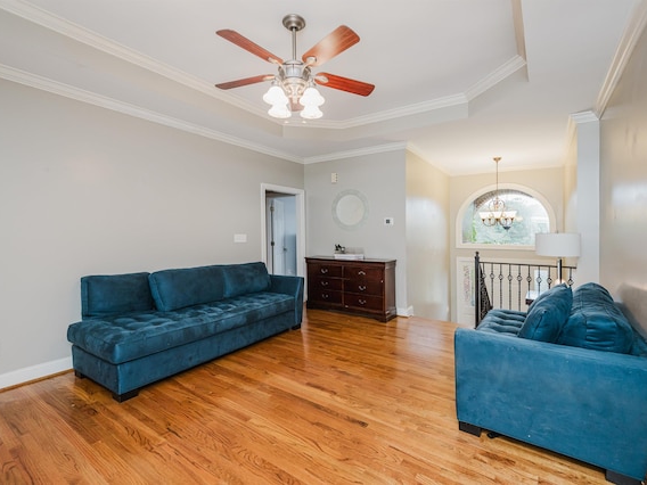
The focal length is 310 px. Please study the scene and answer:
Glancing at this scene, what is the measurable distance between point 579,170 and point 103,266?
4.98 meters

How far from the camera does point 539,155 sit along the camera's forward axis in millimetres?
5279

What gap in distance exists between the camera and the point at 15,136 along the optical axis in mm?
2636

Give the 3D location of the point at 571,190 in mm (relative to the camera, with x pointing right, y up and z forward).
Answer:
(3332, 696, 4083)

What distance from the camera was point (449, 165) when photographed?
6056 mm

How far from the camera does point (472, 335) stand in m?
1.84

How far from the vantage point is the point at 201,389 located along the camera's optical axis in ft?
8.32

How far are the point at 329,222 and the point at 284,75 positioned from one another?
332 centimetres

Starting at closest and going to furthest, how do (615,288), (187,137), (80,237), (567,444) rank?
1. (567,444)
2. (615,288)
3. (80,237)
4. (187,137)

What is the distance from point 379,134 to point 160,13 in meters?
2.72

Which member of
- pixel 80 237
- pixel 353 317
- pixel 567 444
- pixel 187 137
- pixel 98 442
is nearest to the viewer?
pixel 567 444

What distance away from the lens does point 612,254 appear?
261cm

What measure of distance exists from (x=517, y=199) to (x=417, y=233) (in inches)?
120

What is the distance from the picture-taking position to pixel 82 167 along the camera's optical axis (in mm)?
3004

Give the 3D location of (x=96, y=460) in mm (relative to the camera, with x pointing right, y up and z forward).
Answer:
(-1263, -1215, 1766)

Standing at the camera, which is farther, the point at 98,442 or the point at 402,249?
the point at 402,249

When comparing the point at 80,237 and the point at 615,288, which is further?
the point at 80,237

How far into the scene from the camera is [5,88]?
2588 millimetres

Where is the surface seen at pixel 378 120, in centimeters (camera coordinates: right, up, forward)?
(74, 163, 412)

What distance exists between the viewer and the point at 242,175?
454cm

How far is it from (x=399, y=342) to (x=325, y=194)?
2834 millimetres

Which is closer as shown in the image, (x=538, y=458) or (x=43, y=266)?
(x=538, y=458)

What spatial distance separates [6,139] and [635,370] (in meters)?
4.43
